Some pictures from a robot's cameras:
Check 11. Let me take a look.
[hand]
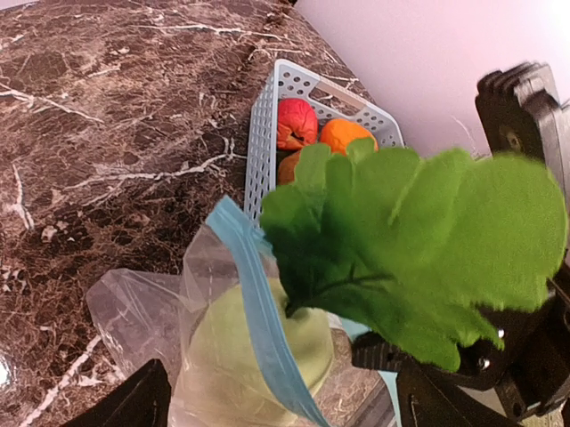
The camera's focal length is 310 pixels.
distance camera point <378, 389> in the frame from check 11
31.9 cm
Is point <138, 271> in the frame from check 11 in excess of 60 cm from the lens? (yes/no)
no
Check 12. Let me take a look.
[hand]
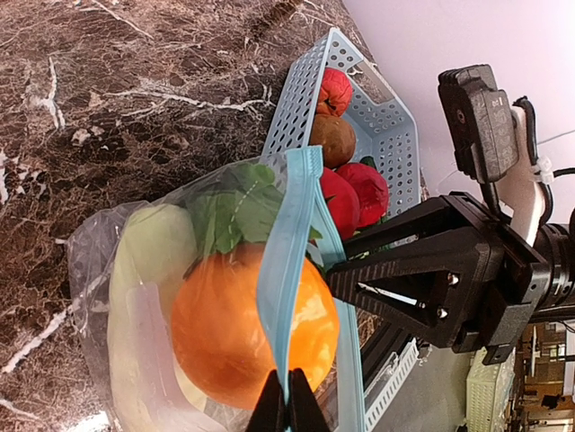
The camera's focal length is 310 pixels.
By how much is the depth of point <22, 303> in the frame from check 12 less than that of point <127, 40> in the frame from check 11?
18.4 cm
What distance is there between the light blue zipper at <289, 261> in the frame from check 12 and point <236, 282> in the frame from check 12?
2.4 cm
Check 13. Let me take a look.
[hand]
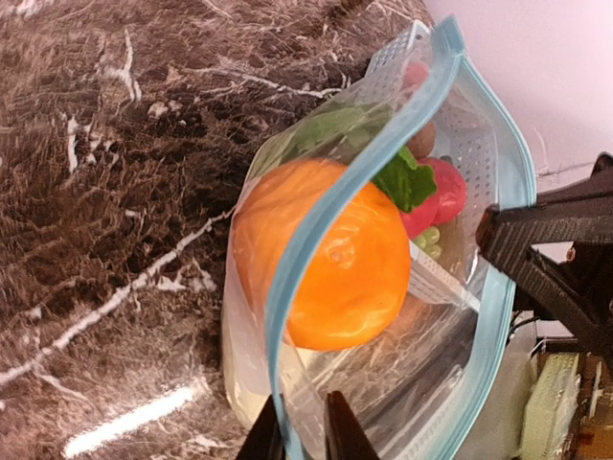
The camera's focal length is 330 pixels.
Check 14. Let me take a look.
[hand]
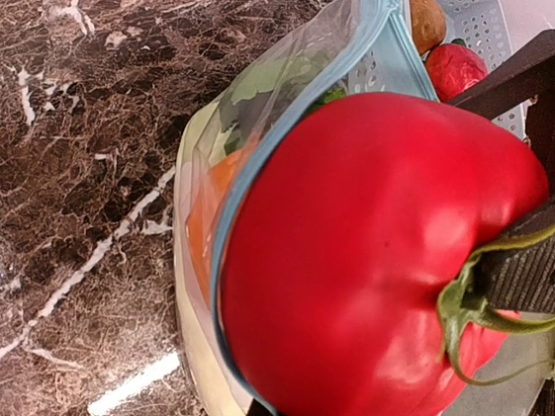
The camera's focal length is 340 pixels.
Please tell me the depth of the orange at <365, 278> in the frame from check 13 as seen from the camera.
12.1 cm
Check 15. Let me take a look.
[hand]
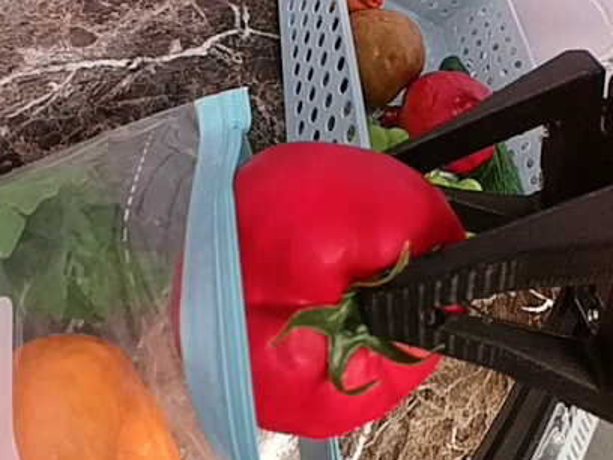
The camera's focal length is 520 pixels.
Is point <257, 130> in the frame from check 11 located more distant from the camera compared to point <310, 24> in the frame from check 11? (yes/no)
no
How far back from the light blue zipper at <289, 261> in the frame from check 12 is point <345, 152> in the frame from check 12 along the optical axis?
24.2 cm
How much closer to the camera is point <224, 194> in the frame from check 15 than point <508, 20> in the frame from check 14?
36.8 cm
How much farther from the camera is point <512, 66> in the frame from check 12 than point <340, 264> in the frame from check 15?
35.2 cm
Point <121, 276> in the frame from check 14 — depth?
18.6 cm
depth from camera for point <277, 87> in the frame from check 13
29.2 cm
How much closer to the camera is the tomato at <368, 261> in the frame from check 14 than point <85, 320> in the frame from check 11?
15.9 cm
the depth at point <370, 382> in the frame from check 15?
12.3 cm
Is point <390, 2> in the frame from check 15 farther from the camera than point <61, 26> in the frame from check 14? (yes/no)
yes
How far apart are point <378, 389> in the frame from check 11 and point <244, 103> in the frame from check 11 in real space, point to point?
40.8 cm
